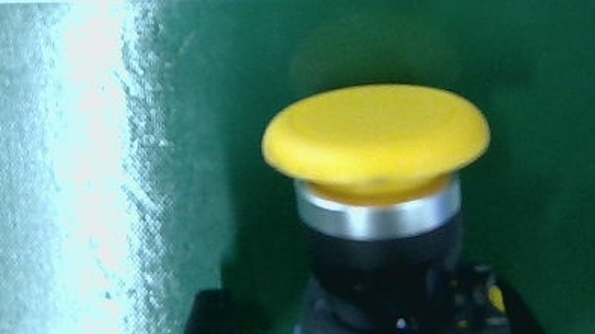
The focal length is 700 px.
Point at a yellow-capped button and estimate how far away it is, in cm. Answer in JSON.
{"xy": [373, 144], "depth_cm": 11.8}
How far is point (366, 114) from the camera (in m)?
0.129
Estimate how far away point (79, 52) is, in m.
0.150
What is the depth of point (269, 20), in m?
0.145
